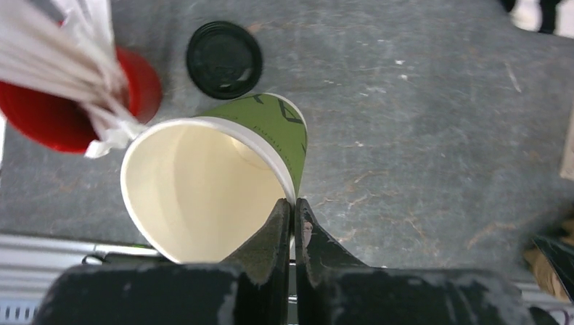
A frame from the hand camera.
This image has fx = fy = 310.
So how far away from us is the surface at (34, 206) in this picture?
0.416 metres.
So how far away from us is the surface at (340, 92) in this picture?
0.476 metres.
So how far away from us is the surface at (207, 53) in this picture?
0.393 metres.
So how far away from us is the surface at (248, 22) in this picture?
0.426 metres.
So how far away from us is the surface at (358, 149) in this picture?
0.504 metres.
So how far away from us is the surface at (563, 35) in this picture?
0.541 metres.
